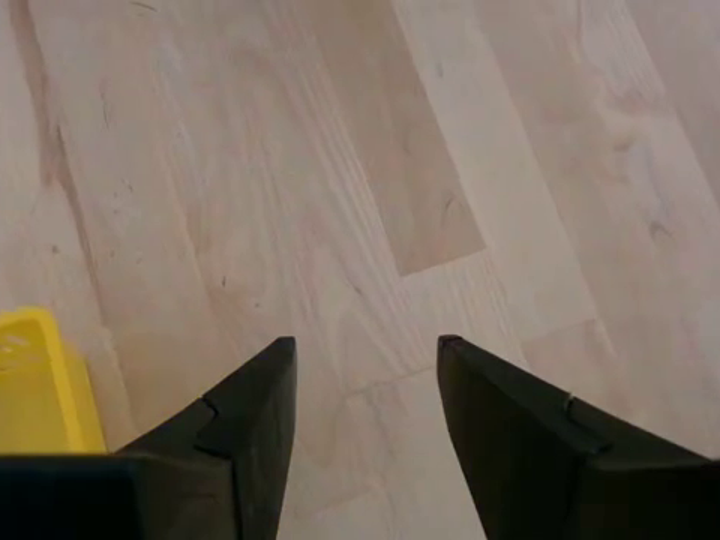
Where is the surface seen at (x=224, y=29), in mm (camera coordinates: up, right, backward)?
(127, -72, -253)

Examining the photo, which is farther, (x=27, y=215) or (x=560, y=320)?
(x=560, y=320)

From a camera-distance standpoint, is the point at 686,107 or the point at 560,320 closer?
the point at 560,320

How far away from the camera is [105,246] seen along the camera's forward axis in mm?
220

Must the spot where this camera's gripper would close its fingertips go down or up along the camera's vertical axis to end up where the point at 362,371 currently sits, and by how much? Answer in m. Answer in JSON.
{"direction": "down", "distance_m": 0.028}

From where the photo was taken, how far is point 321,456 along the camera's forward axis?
22.1 centimetres

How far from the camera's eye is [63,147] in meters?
0.225

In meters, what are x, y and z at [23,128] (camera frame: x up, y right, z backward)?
(0.069, -0.164, -0.223)

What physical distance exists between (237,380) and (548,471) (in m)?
0.048

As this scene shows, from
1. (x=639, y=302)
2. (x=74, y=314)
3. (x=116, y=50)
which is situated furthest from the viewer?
(x=639, y=302)

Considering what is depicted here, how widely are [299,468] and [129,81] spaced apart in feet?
0.677

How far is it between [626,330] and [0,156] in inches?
12.68

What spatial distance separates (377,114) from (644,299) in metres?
0.170

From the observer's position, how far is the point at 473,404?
0.088 metres

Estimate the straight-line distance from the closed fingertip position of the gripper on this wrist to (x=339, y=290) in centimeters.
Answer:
12.9

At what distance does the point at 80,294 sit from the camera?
214mm

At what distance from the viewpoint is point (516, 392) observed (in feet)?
0.258

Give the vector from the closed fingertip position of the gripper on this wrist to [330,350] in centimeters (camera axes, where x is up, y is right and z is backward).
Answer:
(-1.8, -1.6, -12.1)

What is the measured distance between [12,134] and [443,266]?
0.723 ft

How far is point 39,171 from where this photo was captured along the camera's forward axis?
22.1cm

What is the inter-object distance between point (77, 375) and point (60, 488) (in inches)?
6.57

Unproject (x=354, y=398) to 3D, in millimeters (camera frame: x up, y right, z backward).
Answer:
(-60, -3, -229)

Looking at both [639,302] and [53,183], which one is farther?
[639,302]

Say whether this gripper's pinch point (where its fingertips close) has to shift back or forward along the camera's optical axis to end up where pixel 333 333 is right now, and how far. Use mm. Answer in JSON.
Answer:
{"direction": "forward", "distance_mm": 123}

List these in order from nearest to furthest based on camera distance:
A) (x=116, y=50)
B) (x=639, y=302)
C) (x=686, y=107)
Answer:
(x=116, y=50)
(x=639, y=302)
(x=686, y=107)

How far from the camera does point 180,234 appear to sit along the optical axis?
22.8cm

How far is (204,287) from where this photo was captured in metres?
0.225
